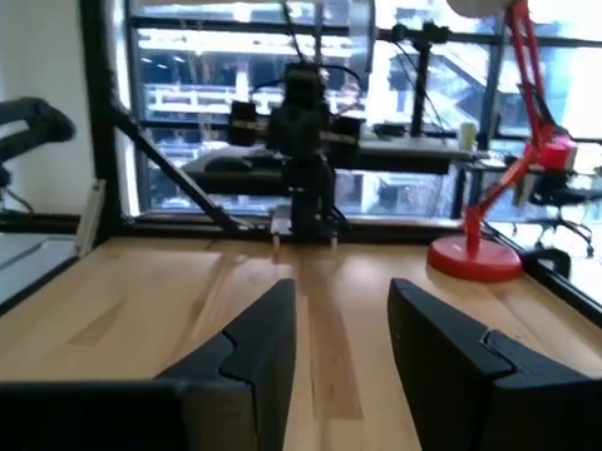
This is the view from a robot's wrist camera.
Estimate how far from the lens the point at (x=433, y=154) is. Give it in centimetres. Depth: 108.6 cm.
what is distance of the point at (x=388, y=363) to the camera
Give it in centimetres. I'd say 42.0 cm.
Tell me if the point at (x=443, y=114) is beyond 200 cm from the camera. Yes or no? Yes.
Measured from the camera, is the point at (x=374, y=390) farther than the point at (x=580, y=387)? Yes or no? Yes.
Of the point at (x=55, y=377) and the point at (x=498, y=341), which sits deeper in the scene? The point at (x=55, y=377) is deeper.
